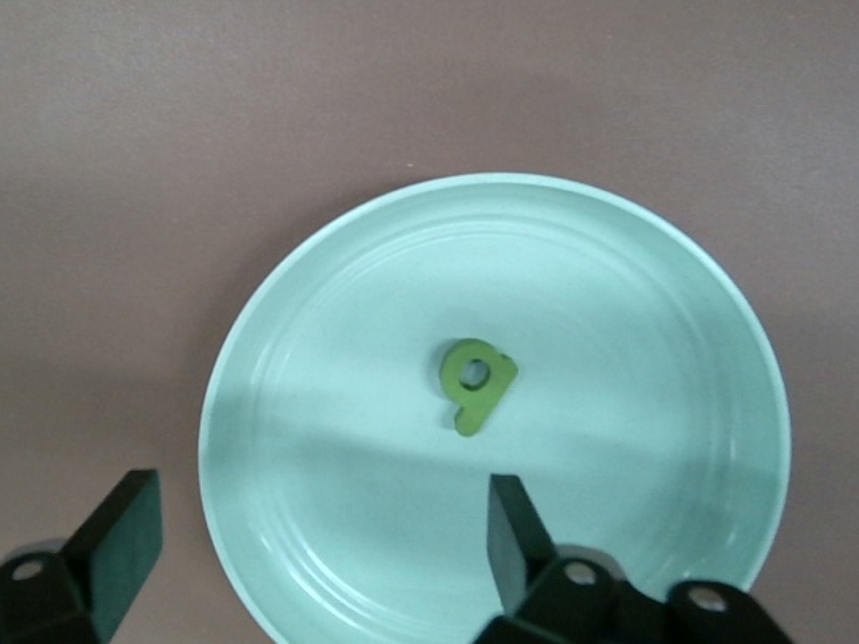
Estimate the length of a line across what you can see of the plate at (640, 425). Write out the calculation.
Physical size ≈ 19.2 cm
Edges: (199, 464), (771, 346)
Size in pixels = √((771 − 199)² + (464 − 346)²) = 584 px
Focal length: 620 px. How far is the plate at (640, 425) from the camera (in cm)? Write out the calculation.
Distance from the camera = focal length × physical size / size in pixels = 620 × 19.2 / 584 = 20.4 cm
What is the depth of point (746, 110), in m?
0.215
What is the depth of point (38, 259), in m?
0.228
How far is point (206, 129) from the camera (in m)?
0.220
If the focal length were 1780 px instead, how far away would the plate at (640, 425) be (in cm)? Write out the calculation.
Distance from the camera = focal length × physical size / size in pixels = 1780 × 19.2 / 584 = 58.5 cm
